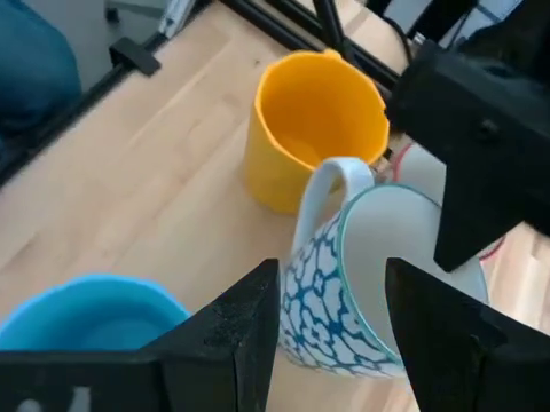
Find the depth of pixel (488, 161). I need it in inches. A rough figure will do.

3

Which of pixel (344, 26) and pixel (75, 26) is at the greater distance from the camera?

pixel (75, 26)

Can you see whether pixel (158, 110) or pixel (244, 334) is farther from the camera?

pixel (158, 110)

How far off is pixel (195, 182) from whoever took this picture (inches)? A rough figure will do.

17

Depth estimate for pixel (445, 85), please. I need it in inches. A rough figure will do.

3

